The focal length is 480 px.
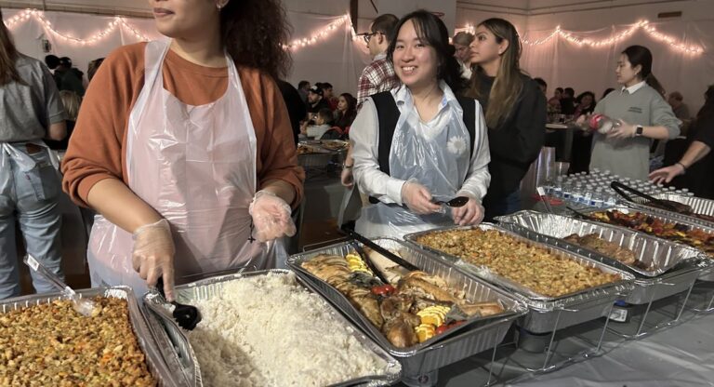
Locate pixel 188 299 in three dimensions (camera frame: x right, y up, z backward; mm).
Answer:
(-395, -247, -1116)

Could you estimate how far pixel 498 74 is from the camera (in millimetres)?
2572

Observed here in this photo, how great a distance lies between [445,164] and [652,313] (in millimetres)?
820

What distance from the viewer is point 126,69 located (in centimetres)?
120

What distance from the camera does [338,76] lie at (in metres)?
10.6

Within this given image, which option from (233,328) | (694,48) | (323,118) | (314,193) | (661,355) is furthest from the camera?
(694,48)

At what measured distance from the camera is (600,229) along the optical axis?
1.82 m

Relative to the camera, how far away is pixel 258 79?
1.38 m

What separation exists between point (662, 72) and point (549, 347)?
10.8 meters

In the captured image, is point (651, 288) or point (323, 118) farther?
point (323, 118)

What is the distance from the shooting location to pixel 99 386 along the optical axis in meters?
0.81

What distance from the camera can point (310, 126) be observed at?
16.4 ft

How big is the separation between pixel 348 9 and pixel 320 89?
3.99m

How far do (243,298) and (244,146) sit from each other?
0.41 m

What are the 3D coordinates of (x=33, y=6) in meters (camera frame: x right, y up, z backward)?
(-5.32, 3.06, -7.82)

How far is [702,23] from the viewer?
29.9 feet

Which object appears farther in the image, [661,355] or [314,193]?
[314,193]

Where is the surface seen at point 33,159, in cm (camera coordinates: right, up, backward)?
(-169, 18, -248)

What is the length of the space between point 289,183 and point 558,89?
10.0 meters

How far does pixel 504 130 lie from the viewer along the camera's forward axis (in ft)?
8.25

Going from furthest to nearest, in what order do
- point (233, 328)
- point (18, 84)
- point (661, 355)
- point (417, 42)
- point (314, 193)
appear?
point (314, 193)
point (18, 84)
point (417, 42)
point (661, 355)
point (233, 328)

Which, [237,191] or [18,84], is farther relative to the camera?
[18,84]

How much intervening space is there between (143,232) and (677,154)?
5459 millimetres
